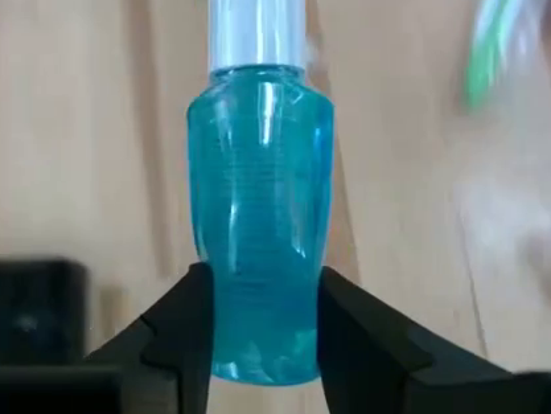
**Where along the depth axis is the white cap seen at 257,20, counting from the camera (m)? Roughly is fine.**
Roughly 0.09 meters.

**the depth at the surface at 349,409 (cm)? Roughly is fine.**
The surface at 349,409 sits about 8 centimeters away.

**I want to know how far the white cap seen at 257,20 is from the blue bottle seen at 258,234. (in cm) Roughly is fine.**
Straight line: 5 centimeters.

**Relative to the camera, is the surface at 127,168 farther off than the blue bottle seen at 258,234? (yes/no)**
Yes

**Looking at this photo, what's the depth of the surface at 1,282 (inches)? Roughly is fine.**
8 inches from the camera.

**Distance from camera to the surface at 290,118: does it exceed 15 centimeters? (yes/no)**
No

